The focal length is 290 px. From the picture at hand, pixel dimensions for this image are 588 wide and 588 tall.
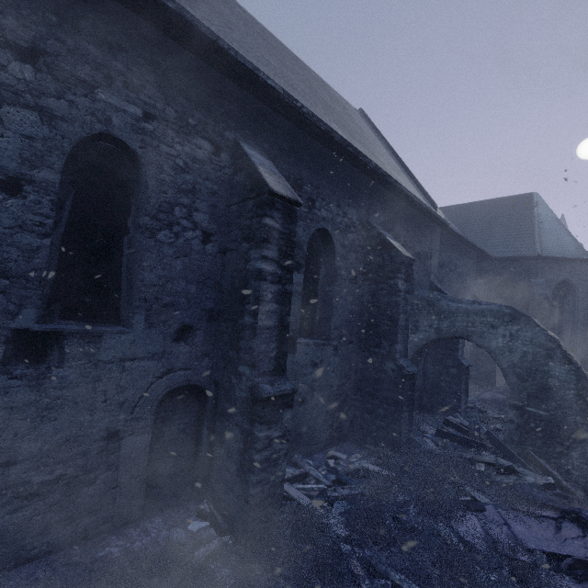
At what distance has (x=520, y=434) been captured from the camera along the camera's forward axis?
7.27 meters

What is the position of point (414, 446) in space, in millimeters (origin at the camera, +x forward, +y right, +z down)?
(6910, 2840, 3574)

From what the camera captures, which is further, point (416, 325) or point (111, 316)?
point (416, 325)

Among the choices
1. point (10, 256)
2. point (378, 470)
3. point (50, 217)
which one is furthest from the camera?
point (378, 470)

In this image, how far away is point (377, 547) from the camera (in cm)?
402

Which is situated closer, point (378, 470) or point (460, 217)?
point (378, 470)

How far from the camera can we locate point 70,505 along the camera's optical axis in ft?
12.4

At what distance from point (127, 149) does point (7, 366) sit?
10.3ft

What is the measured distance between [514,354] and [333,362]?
4722 millimetres

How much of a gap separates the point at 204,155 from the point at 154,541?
5.50m

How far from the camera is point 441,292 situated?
34.7 feet

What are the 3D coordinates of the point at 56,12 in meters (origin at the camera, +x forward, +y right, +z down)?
(3.53, -2.85, -3.38)

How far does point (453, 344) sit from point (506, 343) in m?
2.47

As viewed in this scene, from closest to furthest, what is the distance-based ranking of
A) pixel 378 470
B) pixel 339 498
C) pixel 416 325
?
pixel 339 498 < pixel 378 470 < pixel 416 325

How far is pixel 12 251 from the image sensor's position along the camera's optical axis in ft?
10.9

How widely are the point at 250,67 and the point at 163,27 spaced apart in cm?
128

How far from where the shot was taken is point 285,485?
5.23 m

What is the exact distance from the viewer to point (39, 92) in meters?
3.45

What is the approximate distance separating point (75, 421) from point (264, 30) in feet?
40.7

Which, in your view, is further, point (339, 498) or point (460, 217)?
point (460, 217)

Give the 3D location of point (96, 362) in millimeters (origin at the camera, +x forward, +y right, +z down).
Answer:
(3914, -2636, 911)

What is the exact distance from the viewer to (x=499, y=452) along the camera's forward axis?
7414 mm

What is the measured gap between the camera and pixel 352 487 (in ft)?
17.6
